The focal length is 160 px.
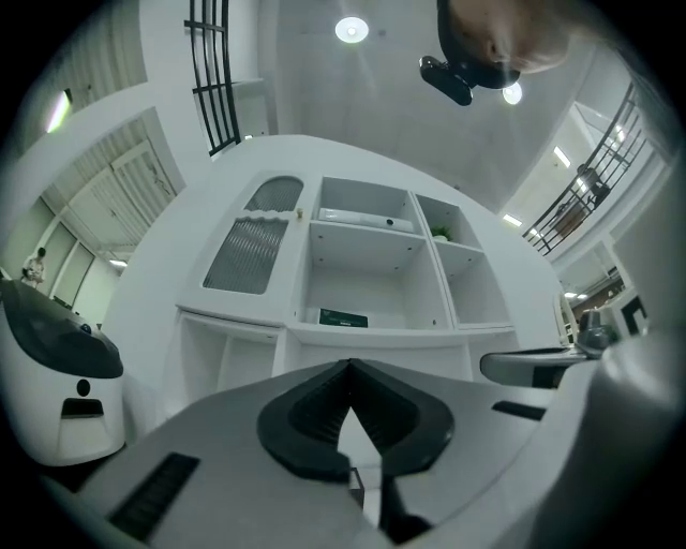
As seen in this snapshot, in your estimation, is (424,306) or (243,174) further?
(243,174)

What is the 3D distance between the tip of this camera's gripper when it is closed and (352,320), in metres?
0.372

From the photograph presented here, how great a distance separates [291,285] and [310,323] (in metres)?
0.250

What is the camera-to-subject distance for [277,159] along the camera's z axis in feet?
3.959

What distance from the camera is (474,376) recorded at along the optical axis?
486mm

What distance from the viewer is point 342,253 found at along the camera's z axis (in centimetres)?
59.1

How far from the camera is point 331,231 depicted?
499 mm

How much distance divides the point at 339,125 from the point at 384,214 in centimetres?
332.7

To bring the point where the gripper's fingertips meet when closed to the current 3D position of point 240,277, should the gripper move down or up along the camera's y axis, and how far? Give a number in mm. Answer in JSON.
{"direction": "up", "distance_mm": 51}

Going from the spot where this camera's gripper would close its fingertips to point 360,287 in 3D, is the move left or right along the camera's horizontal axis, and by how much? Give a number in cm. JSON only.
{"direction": "right", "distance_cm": 5.4}

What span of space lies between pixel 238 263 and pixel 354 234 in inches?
13.66

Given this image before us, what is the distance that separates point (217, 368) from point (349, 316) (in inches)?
18.88

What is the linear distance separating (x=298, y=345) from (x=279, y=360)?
18.0cm

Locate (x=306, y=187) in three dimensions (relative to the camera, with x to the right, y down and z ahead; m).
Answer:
(-0.148, -0.337, 0.556)

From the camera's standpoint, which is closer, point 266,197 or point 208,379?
point 208,379

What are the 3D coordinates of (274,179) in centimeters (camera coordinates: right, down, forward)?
(-29.3, -40.3, 58.3)

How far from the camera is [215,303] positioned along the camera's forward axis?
11.97 inches

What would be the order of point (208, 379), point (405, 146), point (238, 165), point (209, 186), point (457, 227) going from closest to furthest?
point (208, 379) < point (457, 227) < point (209, 186) < point (238, 165) < point (405, 146)

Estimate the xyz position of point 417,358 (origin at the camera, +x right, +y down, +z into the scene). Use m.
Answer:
(0.263, 0.301, 0.525)

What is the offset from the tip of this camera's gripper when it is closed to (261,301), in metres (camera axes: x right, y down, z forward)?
(-0.189, 0.002, 0.213)

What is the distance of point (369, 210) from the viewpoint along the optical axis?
2.497ft

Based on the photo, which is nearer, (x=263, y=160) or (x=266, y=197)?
(x=266, y=197)

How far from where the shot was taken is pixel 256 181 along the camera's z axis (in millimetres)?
555

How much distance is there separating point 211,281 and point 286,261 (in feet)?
0.660

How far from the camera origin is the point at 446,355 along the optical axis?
1.766 ft

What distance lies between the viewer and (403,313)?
2.007 ft

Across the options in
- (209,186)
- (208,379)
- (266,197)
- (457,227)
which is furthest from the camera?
(209,186)
